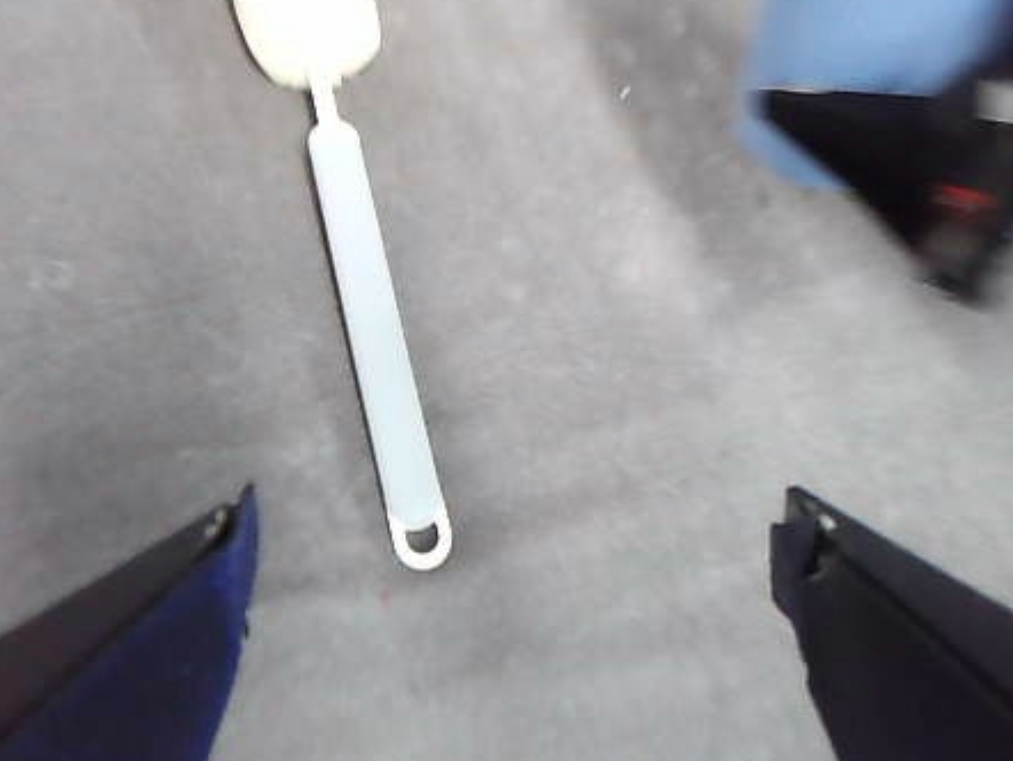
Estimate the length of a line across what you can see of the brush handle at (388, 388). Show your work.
Real size ≈ 17.2 cm
Edges: (328, 117), (428, 566)
Apparent size = √((428 - 328)² + (566 - 117)²) = 460 px
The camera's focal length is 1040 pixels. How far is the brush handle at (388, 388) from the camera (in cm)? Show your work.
Distance from the camera = focal length · real size / apparent size = 1040 · 17.2 / 460 = 38.9 cm
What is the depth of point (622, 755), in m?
0.329
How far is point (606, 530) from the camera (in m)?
0.365
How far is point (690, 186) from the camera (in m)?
0.457
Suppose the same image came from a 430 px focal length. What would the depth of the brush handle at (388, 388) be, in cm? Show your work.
Distance from the camera = focal length · real size / apparent size = 430 · 17.2 / 460 = 16.1 cm
